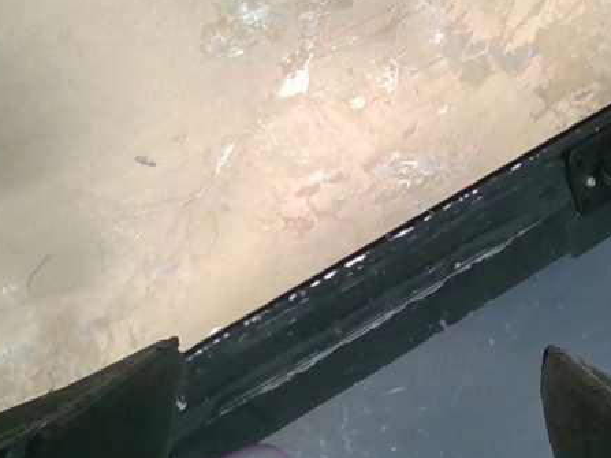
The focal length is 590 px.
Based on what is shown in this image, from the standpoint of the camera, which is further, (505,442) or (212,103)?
(505,442)

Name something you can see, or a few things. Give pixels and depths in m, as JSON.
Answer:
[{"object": "black rail", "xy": [420, 268], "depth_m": 0.492}]

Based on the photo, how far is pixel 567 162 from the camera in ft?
1.60

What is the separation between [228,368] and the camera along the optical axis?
47.5 centimetres

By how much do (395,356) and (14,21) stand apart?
0.37 m

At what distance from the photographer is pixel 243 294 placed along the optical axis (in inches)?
18.02

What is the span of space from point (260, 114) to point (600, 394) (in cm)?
33.9

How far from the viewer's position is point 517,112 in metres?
0.47

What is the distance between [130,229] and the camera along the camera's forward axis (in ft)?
1.36

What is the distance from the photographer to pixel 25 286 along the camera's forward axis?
16.17 inches

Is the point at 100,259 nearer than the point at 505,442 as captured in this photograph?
Yes

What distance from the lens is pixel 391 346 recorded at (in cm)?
50.9

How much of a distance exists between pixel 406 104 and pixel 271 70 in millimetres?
104

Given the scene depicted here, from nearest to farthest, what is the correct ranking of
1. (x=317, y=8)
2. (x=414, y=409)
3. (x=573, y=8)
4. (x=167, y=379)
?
(x=167, y=379) → (x=317, y=8) → (x=573, y=8) → (x=414, y=409)

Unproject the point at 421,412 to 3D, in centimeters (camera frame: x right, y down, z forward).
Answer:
(11.3, 17.7, 55.1)

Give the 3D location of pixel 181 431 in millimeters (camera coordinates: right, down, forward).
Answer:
(-98, 163, 482)

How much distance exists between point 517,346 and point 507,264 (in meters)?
0.10

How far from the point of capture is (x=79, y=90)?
0.38m
